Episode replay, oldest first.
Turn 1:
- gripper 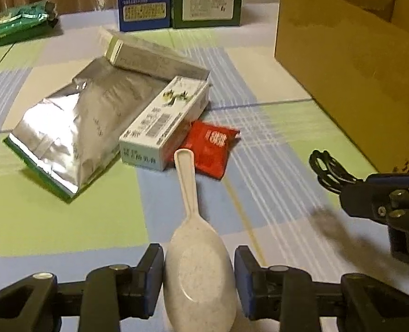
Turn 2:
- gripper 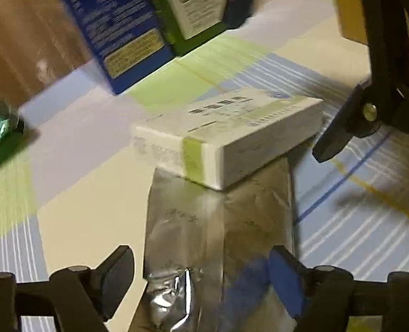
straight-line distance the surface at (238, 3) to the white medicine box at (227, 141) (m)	0.09
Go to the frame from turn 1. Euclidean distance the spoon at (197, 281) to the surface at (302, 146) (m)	0.22
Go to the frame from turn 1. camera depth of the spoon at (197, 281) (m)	0.14
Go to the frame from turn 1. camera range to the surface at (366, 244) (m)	0.23
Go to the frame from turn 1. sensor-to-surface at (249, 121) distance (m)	0.35
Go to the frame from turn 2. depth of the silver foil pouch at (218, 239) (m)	0.15
